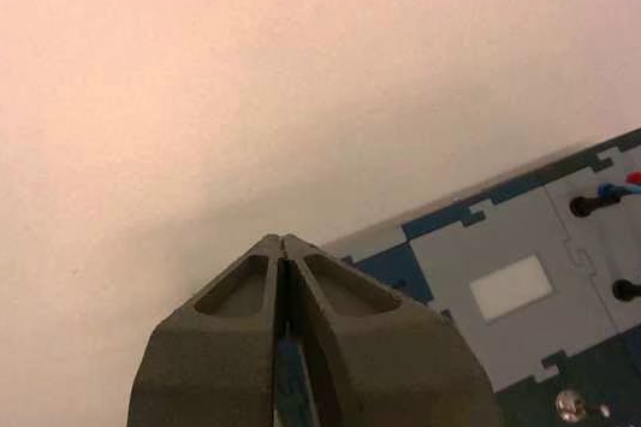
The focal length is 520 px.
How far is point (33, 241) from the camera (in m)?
0.399
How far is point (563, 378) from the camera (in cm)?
31.1
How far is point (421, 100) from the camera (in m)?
0.445
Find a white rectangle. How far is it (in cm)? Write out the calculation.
Location: (516, 283)
Opposite edges: (502, 269), (520, 307)
Apparent size = √((520 − 502)² + (307 − 269)²) = 42 px
Physical size ≈ 2.5 cm
Distance = focal length × physical size ÷ apparent size = 520 × 2.5 ÷ 42 = 31.0 cm
